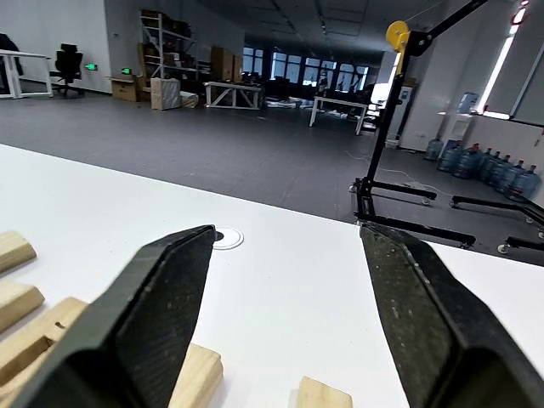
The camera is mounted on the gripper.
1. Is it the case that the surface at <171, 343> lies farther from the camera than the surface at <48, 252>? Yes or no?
no
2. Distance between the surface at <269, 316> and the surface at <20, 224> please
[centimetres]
34.5cm
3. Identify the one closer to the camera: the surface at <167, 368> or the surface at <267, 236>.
the surface at <167, 368>
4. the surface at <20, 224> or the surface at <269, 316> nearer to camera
the surface at <269, 316>
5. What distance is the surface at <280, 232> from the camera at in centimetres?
40.2cm
